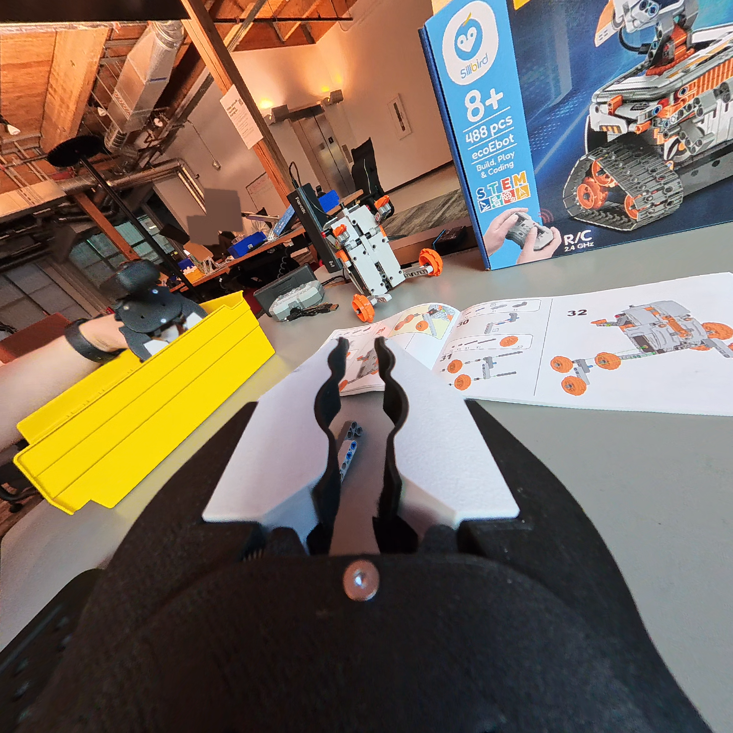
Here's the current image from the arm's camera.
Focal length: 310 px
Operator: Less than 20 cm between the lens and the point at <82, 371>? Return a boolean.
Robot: false
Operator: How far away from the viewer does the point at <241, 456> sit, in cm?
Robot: 7.7 cm.
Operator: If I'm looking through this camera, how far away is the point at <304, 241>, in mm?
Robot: The point at <304, 241> sits about 2283 mm away.
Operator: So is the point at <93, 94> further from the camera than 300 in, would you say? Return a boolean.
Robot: false
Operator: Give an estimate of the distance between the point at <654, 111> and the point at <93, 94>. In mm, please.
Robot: About 6706 mm, straight-line.
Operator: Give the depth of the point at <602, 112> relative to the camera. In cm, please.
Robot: I'd estimate 23.2 cm.
